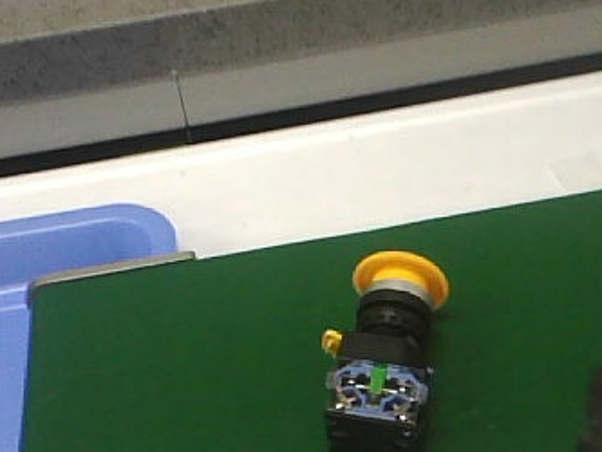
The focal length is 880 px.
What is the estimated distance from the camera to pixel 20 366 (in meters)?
0.460

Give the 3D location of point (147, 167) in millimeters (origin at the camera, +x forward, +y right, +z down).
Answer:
(574, -100, -38)

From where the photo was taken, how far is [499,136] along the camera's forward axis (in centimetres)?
56.3

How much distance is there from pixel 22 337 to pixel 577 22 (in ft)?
1.257

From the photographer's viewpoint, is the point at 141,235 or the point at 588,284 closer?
the point at 588,284

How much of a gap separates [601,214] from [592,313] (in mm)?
59

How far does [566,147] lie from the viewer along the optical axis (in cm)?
55.1

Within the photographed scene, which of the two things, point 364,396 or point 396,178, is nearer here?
point 364,396

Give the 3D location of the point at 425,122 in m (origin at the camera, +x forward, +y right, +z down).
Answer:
(0.580, 0.081, -0.067)

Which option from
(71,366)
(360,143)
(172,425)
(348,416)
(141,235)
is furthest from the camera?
(360,143)

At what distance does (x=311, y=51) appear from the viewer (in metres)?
0.550

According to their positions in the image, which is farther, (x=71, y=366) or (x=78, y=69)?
(x=78, y=69)

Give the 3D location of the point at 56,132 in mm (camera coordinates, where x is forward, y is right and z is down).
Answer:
(566, -156, -59)

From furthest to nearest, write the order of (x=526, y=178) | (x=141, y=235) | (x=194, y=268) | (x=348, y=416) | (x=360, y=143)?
(x=360, y=143) > (x=526, y=178) > (x=141, y=235) > (x=194, y=268) > (x=348, y=416)

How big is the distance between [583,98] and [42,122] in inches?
13.62

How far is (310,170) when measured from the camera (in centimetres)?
55.8

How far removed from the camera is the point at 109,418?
0.353 m

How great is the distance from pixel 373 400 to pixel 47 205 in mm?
312

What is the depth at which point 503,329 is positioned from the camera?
36.6 cm

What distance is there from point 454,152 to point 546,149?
2.18 inches

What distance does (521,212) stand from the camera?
1.353 feet

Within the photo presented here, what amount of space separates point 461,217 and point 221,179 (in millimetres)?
193

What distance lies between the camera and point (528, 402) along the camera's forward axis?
34.0 centimetres
